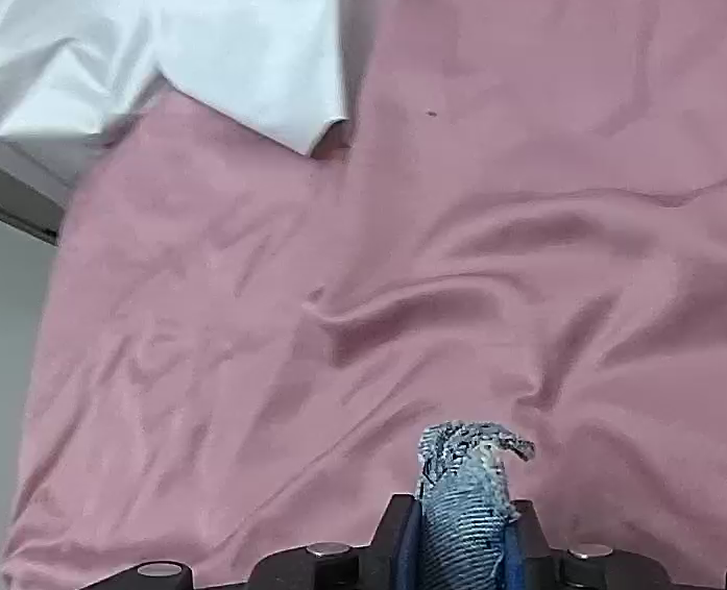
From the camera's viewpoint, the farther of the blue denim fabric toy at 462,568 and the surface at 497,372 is the surface at 497,372.
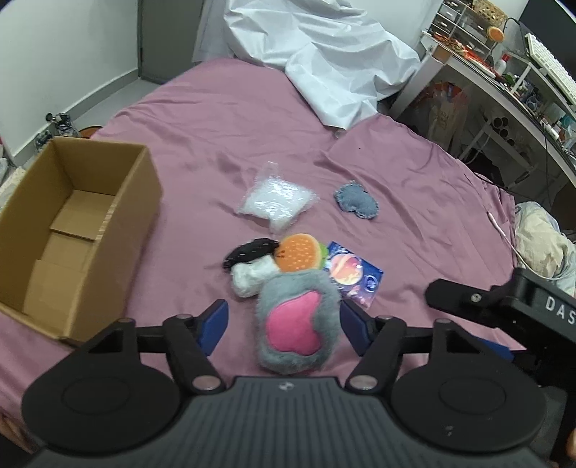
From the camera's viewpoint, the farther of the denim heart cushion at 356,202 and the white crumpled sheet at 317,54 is the white crumpled sheet.
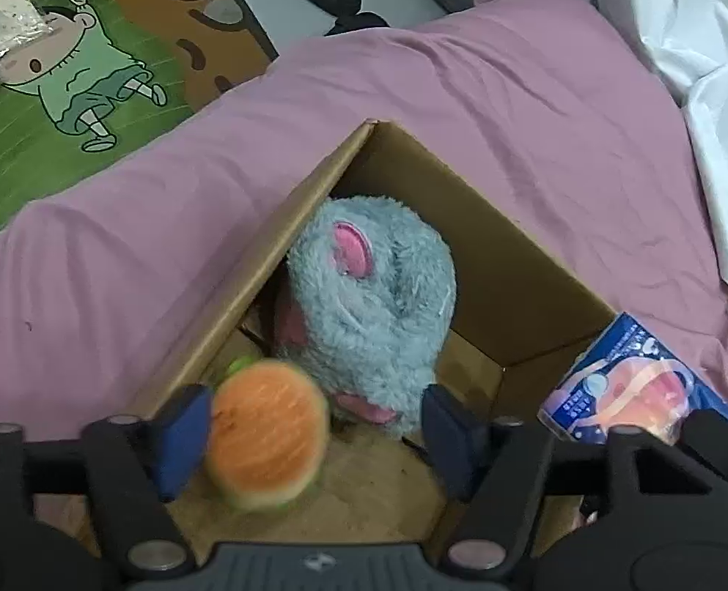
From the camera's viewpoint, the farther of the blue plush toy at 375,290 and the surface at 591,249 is the surface at 591,249.
